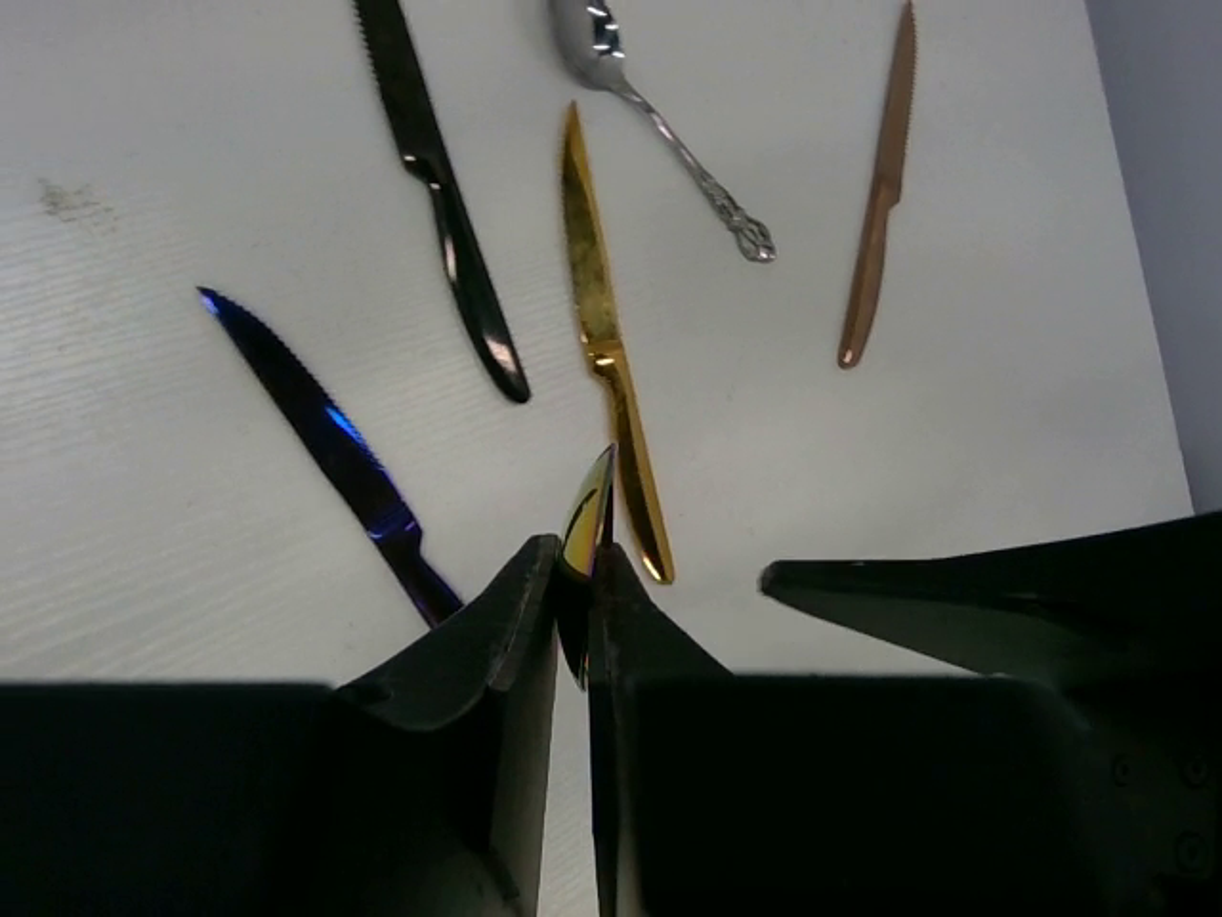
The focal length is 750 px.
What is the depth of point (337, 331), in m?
0.276
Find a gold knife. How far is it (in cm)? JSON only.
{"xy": [608, 323], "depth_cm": 32.7}
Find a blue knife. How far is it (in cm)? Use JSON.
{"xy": [316, 423], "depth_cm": 27.3}
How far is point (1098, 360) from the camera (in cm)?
50.8
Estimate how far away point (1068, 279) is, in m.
0.491
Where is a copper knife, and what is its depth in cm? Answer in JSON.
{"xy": [877, 190], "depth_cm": 40.4}
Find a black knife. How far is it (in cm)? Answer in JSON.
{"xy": [449, 211], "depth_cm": 29.2}
